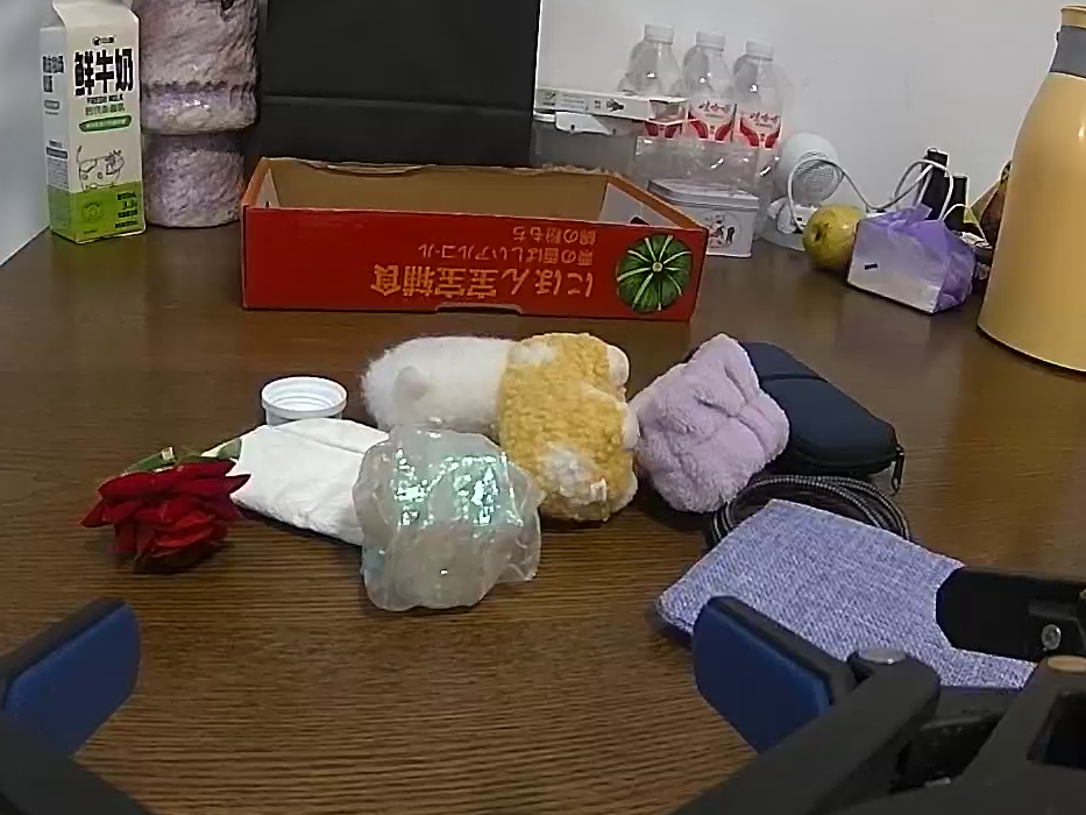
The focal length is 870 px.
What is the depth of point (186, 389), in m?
0.458
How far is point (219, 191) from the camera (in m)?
0.803
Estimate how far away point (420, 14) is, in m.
0.747
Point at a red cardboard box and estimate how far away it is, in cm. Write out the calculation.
Location: (327, 232)
Edges: (244, 232), (704, 246)
Size in the image = √((704 - 244)² + (246 - 232)²) = 460 px
True size ≈ 32.1 cm
Distance from the camera = focal length · true size / size in the image = 870 · 32.1 / 460 = 60.7 cm
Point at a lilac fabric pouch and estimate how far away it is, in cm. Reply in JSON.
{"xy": [844, 583], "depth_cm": 28.0}
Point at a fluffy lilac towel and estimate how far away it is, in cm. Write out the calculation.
Location: (709, 420)
Edges: (666, 372), (746, 484)
Size in the image = √((746 - 666)² + (484 - 372)²) = 138 px
True size ≈ 5.6 cm
Distance from the camera = focal length · true size / size in the image = 870 · 5.6 / 138 = 35.3 cm
